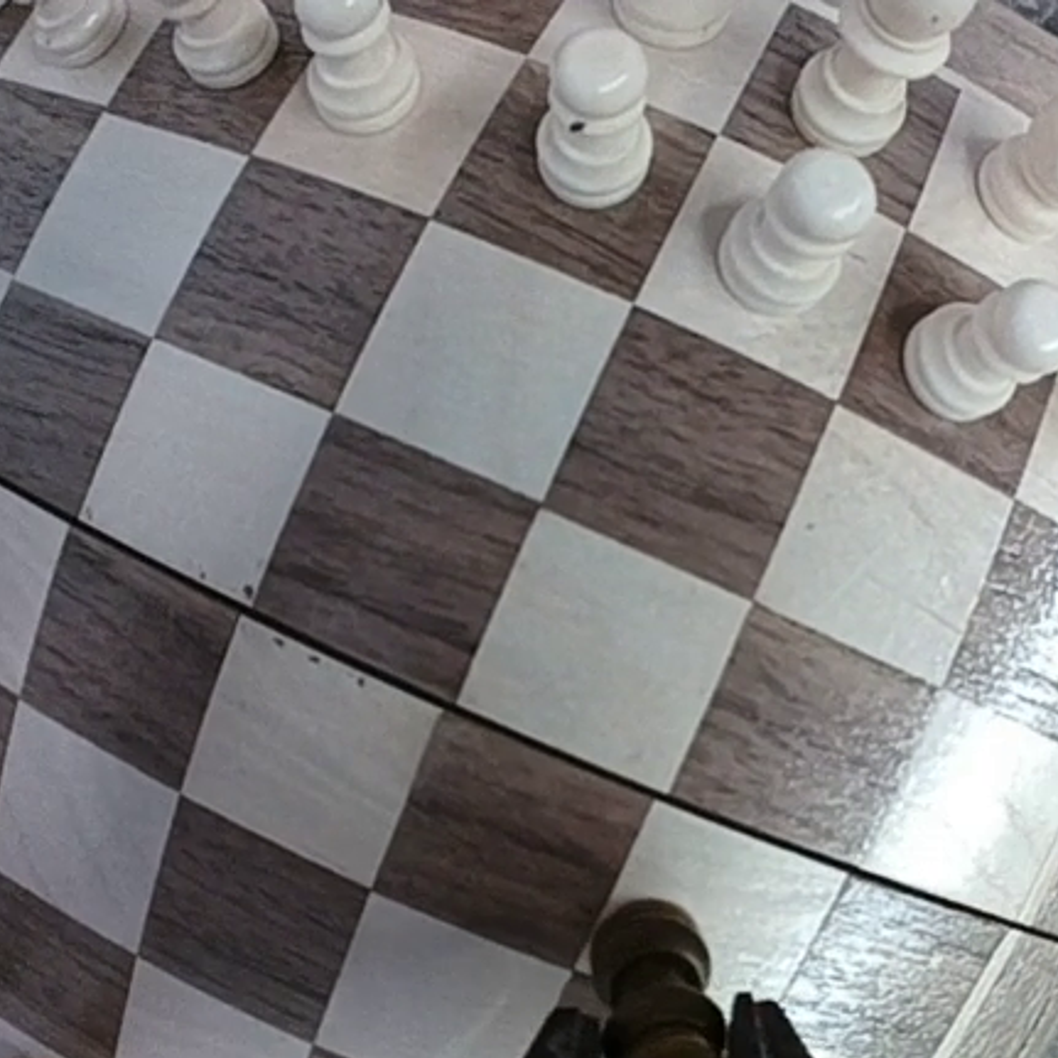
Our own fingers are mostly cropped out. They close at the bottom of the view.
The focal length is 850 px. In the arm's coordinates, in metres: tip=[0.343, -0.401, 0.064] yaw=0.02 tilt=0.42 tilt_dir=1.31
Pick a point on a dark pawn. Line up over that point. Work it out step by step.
Dark pawn: pixel (664, 1032)
Where the gripper would land: (648, 968)
Offset right in the image ≈ -0.001 m
Offset up in the image ≈ 0.008 m, ignoring height (the point only appears below the landing spot because of the viewpoint)
Image right, in the arm's axes = (cos(yaw), sin(yaw)) = (cos(0.02), sin(0.02)) = (1.000, 0.020)
Image up, in the arm's axes = (-sin(yaw), cos(yaw)) = (-0.020, 1.000)
Move = offset right × image right + offset up × image up = -0.001 × (1.000, 0.020) + 0.008 × (-0.020, 1.000) = (-0.001, 0.008) m
Target = tip + move = (0.343, -0.401) + (-0.001, 0.008) = (0.342, -0.393) m
Length of the move = √((-0.001)² + 0.008²) = 0.008 m
Lined up to begin with (within 0.02 m)? 0.008 < 0.02, so yes
